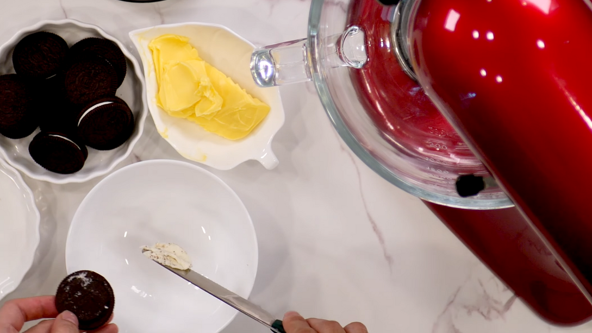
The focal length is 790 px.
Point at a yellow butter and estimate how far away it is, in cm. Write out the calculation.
Location: (202, 89)
Edge pixels: (149, 48), (251, 131)
Size in pixels = √((251 − 149)² + (131 − 48)²) = 132 px
Physical size ≈ 9.8 cm
Distance = focal length × physical size ÷ size in pixels = 790 × 9.8 ÷ 132 = 58.7 cm
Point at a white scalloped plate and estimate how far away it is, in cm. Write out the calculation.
Location: (123, 92)
Edge pixels: (65, 20), (74, 182)
Size in pixels = √((74 − 65)² + (182 − 20)²) = 162 px
Physical size ≈ 12.4 cm
Distance = focal length × physical size ÷ size in pixels = 790 × 12.4 ÷ 162 = 60.5 cm
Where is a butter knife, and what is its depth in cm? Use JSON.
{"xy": [230, 299], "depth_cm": 57.3}
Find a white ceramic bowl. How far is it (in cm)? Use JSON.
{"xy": [164, 220], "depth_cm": 62.3}
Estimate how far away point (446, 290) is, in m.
0.636
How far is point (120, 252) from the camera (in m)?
0.621
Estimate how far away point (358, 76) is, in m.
0.537
